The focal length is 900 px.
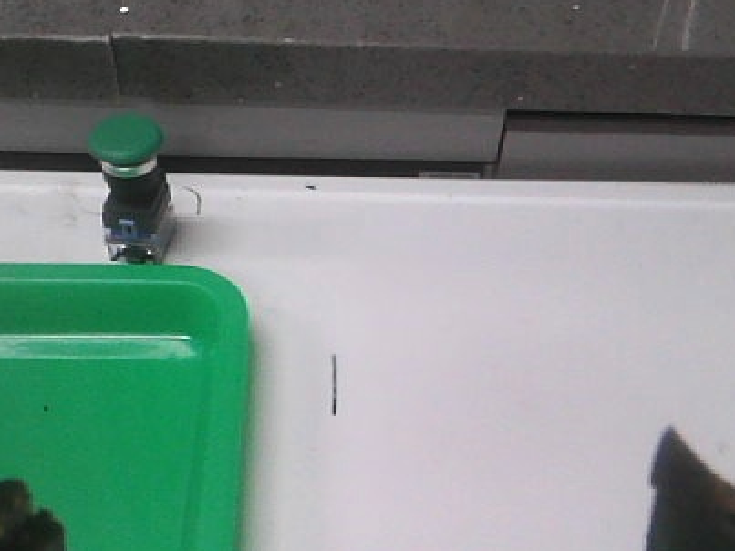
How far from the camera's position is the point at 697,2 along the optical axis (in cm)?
54.7

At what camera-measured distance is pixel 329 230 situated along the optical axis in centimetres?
52.3

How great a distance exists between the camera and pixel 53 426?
0.409 meters

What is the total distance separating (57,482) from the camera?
38.7 cm

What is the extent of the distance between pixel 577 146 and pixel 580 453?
0.217 metres

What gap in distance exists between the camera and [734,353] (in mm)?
472

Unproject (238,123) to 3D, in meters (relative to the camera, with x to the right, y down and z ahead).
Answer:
(-0.078, -0.092, 0.539)

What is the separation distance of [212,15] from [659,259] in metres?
0.288

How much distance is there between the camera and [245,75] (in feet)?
1.647

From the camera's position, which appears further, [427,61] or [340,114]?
[340,114]

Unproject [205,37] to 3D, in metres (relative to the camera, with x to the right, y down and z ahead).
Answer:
(-0.088, -0.129, 0.489)

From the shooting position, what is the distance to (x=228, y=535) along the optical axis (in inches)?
13.60

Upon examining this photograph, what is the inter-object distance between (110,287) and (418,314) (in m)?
0.160

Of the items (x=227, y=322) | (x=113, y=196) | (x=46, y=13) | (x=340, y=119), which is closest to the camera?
(x=227, y=322)

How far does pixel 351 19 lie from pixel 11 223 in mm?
227

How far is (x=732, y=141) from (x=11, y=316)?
0.429 m

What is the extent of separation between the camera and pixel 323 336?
46.2 centimetres

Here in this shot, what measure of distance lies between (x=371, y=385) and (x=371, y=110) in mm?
183

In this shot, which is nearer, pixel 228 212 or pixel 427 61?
pixel 427 61

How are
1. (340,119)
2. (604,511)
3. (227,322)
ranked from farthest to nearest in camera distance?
1. (340,119)
2. (227,322)
3. (604,511)

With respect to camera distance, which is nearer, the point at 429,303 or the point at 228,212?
the point at 429,303

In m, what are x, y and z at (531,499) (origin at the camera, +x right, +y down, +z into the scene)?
(0.073, 0.099, 0.401)

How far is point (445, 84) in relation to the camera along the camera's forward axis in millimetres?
509
